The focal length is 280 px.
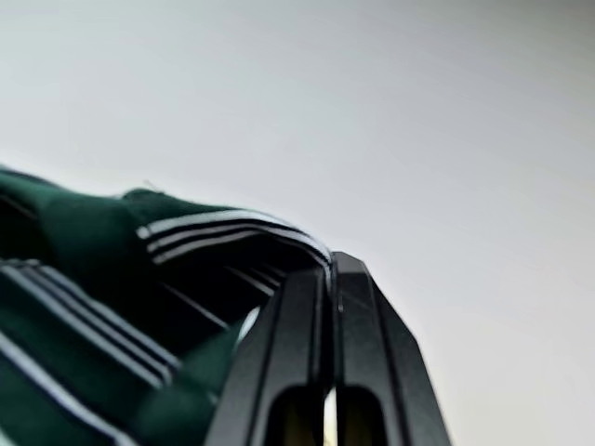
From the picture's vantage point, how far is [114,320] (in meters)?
0.122

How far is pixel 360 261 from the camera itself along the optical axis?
0.261ft

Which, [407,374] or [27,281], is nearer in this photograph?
[407,374]

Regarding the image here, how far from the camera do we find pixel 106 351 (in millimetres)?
120

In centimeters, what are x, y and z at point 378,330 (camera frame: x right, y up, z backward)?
(1.7, -2.0, -6.2)

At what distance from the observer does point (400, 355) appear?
0.197ft

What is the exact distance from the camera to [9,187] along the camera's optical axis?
0.132m

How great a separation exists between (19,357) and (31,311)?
19 mm

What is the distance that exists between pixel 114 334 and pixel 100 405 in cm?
2.8

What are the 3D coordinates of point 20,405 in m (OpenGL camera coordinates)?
(-0.114, -0.068, -0.111)

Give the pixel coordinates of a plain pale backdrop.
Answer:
[418, 111]

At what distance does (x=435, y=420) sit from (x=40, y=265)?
0.167 meters

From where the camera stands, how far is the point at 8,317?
0.124 meters

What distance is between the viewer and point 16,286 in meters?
0.129

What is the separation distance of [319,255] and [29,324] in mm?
135

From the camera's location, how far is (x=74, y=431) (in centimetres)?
11.2

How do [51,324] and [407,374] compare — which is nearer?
[407,374]

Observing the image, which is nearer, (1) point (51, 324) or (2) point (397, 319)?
(2) point (397, 319)
